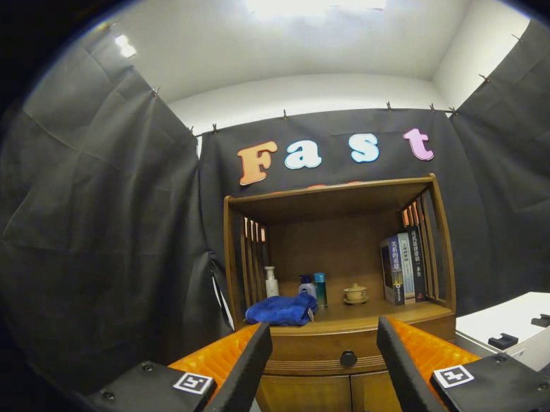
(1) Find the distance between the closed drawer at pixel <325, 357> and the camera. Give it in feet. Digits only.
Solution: 1.5
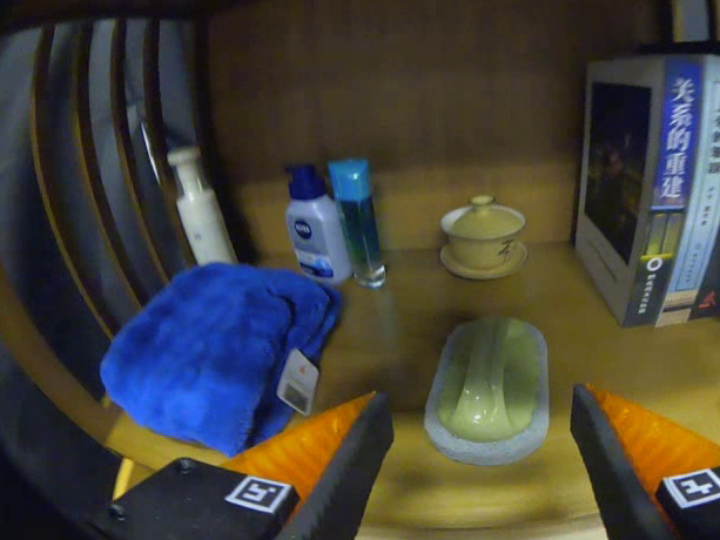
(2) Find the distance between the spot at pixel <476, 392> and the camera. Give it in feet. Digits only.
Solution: 0.7
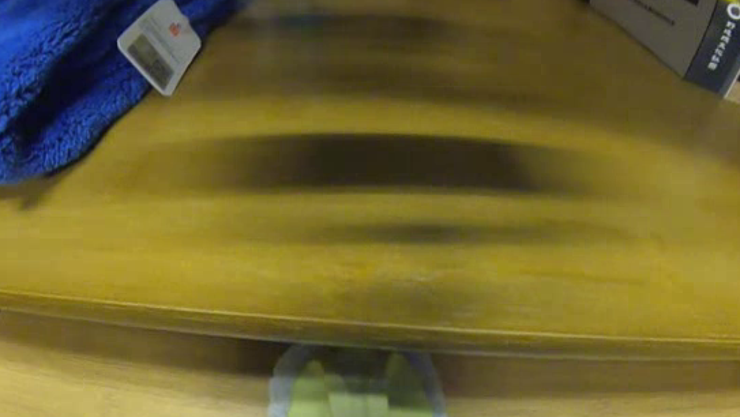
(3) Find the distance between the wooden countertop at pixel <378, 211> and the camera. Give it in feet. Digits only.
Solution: 0.4
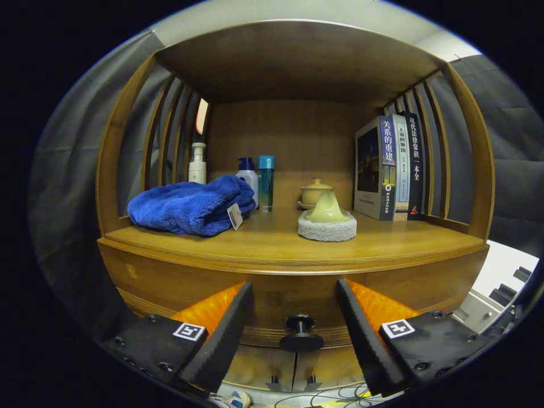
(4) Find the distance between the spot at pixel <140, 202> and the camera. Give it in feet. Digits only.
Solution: 0.8
